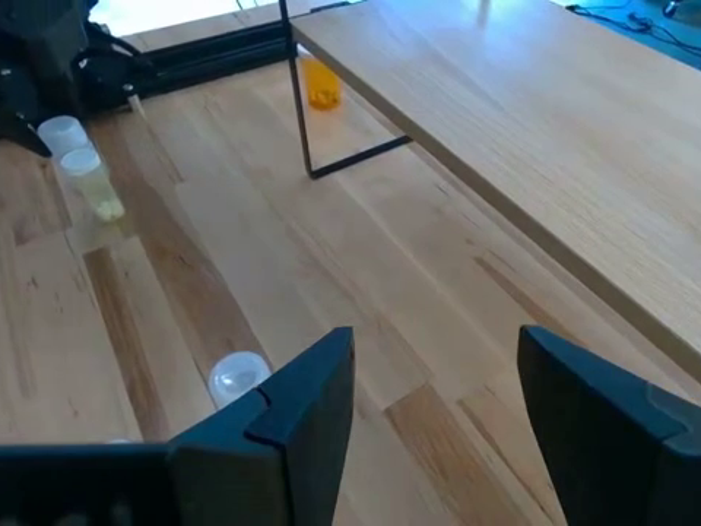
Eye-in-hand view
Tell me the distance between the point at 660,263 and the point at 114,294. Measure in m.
Around 0.363 m, point to point.

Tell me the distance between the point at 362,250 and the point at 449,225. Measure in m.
Around 0.080 m, point to point.

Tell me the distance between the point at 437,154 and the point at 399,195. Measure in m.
Around 0.187 m, point to point.

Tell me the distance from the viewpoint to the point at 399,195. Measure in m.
0.438 m.

